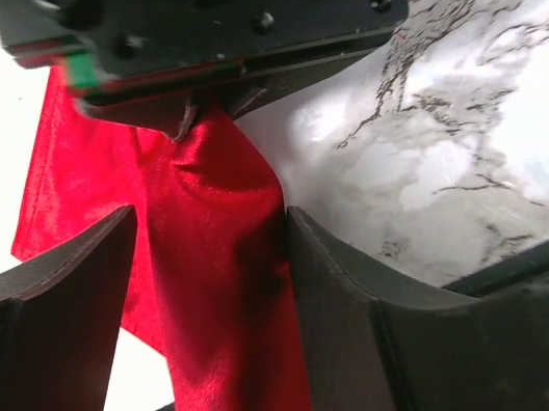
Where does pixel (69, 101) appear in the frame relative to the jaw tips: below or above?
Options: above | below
above
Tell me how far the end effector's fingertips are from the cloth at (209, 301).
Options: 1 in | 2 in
1 in
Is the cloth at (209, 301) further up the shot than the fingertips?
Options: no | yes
no
